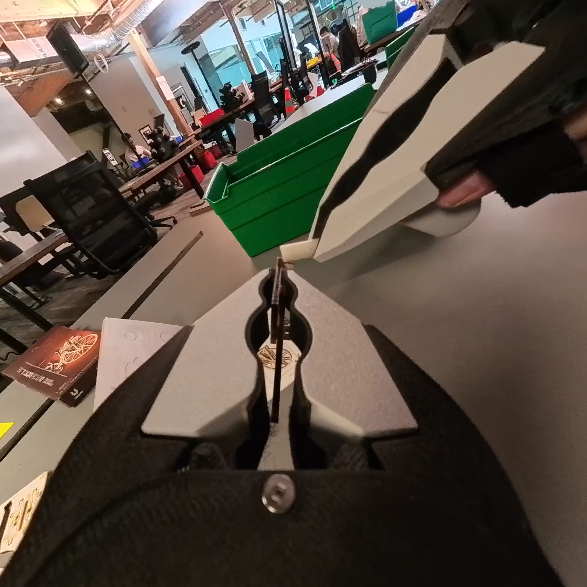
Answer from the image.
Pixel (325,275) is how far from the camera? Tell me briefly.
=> It's about 303 millimeters away.
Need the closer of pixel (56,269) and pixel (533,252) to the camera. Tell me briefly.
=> Pixel (533,252) is nearer the lens.
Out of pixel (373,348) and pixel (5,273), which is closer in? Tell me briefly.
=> Pixel (373,348).
